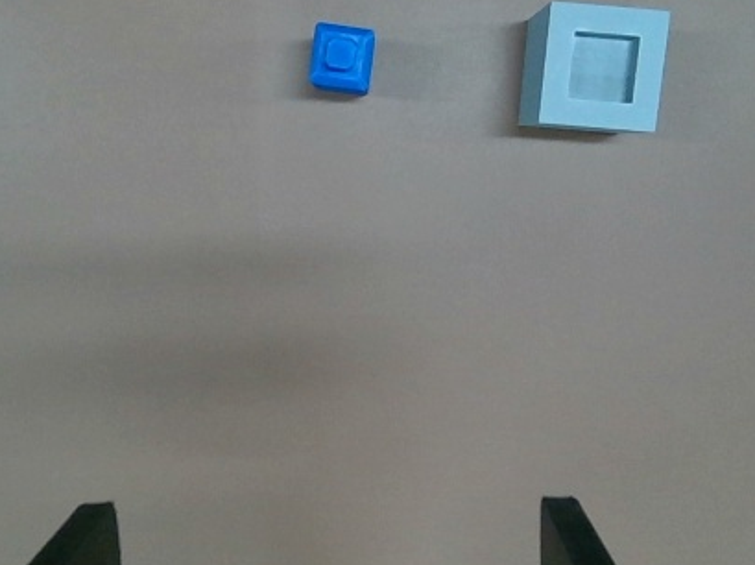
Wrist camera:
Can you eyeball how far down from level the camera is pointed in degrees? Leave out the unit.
79
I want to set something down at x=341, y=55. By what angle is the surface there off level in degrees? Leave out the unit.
5
